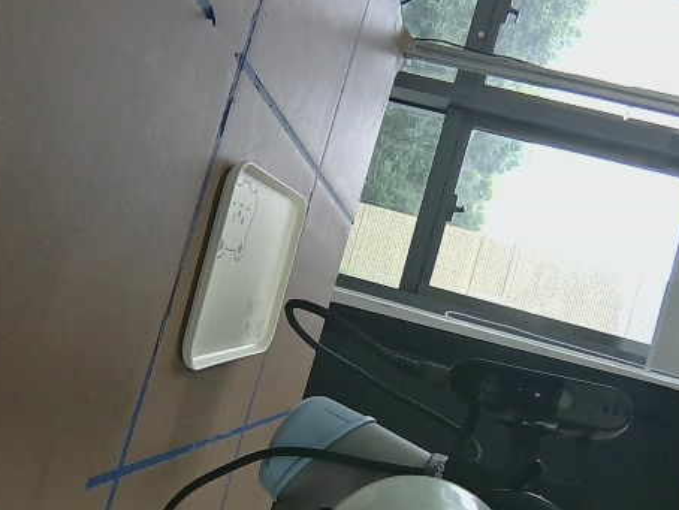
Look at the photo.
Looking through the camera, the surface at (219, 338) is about 80 cm away.
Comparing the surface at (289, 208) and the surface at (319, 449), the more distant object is the surface at (289, 208).
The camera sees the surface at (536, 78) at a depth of 138 cm.
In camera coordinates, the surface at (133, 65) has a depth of 49 cm.
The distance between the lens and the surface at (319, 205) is 111 cm.
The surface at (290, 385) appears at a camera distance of 126 cm.
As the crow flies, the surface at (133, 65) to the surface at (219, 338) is 38 cm.
